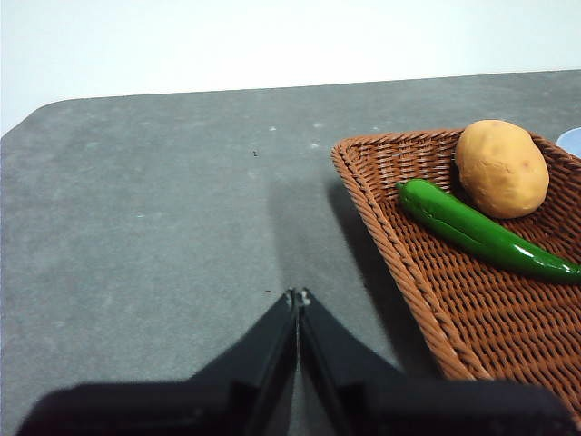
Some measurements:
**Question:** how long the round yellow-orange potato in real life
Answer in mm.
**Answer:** From one end to the other, the round yellow-orange potato is roughly 91mm.

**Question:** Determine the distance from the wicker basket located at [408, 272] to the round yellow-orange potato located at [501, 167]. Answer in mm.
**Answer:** The estimated distance from the round yellow-orange potato to the wicker basket is 165mm.

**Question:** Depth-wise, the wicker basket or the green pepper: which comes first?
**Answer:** From the camera's viewpoint, the closer of the wicker basket and the green pepper is the wicker basket.

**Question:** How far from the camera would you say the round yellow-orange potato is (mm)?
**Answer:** From where the picture was taken, the round yellow-orange potato is about 331mm away.

